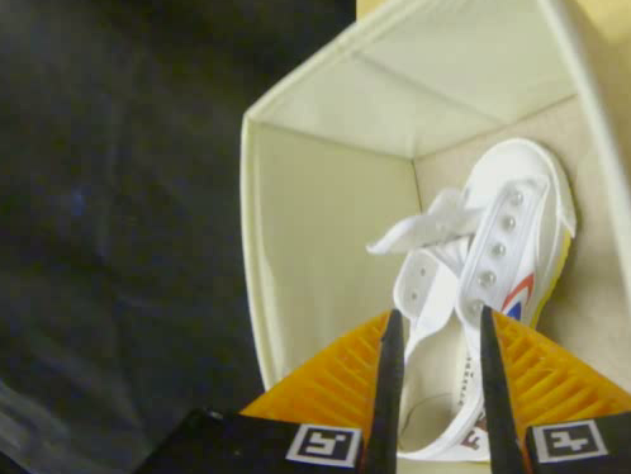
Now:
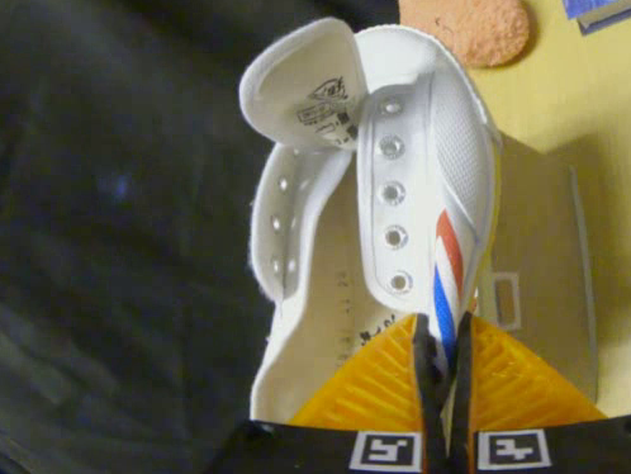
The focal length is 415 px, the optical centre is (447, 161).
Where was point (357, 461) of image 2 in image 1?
on the gripper
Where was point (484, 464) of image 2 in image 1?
on the gripper
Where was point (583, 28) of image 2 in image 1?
out of view
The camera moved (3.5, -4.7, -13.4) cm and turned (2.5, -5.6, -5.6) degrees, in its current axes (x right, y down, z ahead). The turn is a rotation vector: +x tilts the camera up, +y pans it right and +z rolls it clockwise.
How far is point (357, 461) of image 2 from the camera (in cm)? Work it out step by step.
Match in image 1: it moves with the camera, so can't triangulate
Estimated depth ~ 5.6 cm
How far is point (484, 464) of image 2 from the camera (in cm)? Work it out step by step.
Match in image 1: it moves with the camera, so can't triangulate
Estimated depth ~ 5.6 cm
